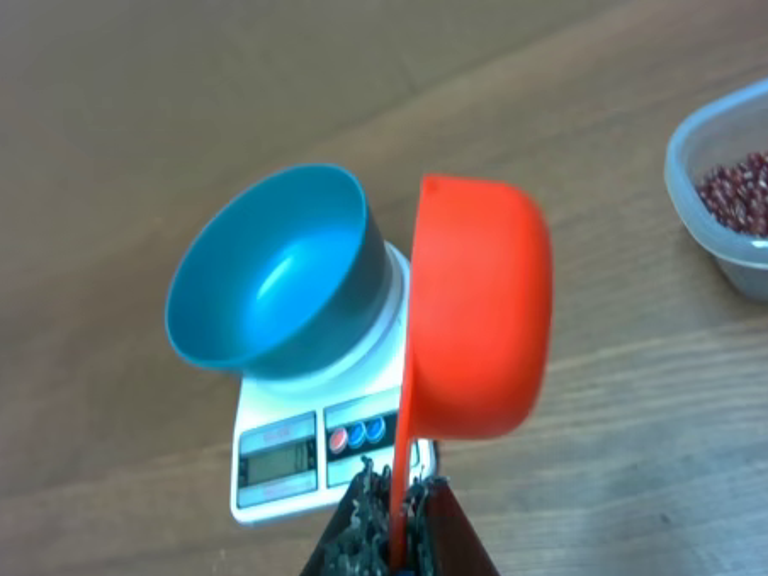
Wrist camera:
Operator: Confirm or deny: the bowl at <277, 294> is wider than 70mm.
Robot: yes
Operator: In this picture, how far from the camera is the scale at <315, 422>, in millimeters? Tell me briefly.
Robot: The camera is 383mm from the scale at <315, 422>.
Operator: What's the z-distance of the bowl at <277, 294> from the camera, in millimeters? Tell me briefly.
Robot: 446mm or so.
